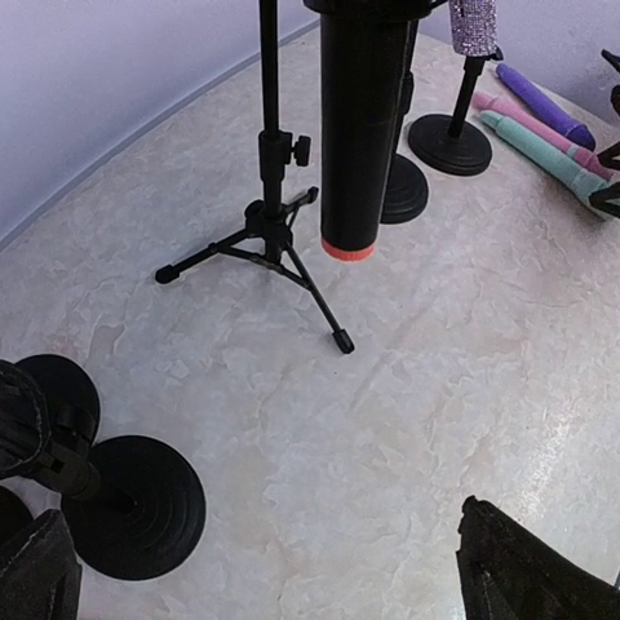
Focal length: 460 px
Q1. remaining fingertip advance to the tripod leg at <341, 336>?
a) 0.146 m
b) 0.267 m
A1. b)

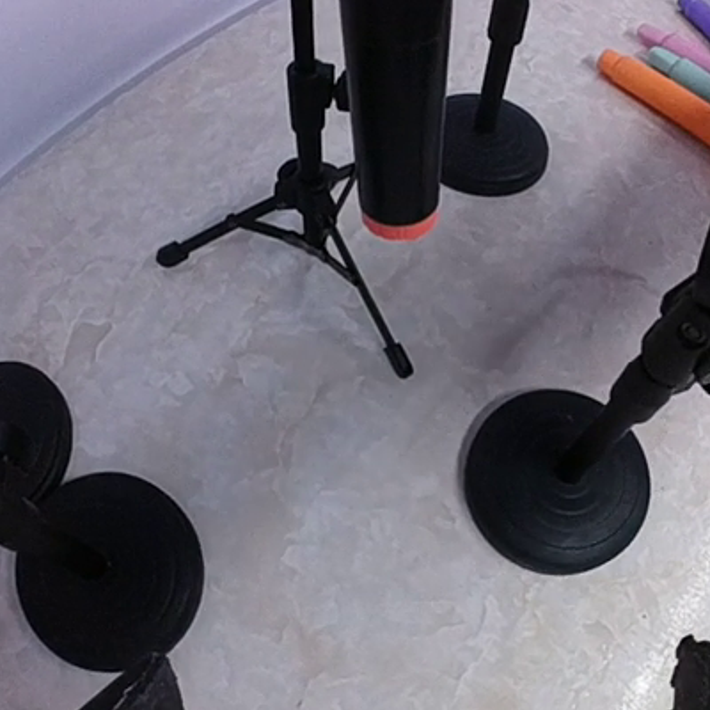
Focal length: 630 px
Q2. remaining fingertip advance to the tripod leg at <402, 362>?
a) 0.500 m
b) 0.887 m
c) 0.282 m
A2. c)

